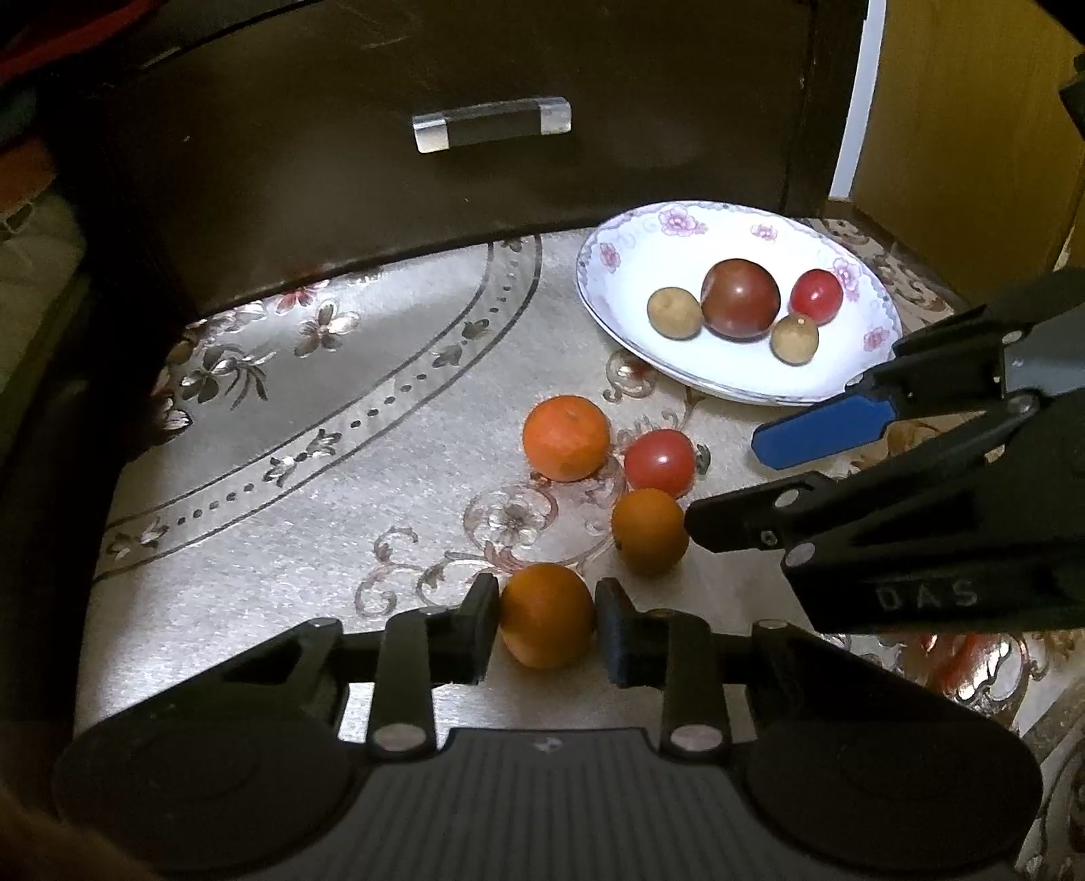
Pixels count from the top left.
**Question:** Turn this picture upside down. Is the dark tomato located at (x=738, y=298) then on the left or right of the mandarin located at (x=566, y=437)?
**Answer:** left

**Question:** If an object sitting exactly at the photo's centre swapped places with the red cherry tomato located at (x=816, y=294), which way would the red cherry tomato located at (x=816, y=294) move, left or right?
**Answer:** left

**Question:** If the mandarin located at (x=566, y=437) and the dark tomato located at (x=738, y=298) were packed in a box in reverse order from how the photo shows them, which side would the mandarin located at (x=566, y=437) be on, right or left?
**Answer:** right

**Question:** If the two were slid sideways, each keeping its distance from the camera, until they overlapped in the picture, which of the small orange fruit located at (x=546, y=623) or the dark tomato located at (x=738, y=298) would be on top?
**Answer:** the small orange fruit

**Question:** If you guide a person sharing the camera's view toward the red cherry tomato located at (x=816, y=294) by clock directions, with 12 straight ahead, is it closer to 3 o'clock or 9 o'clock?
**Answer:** 3 o'clock

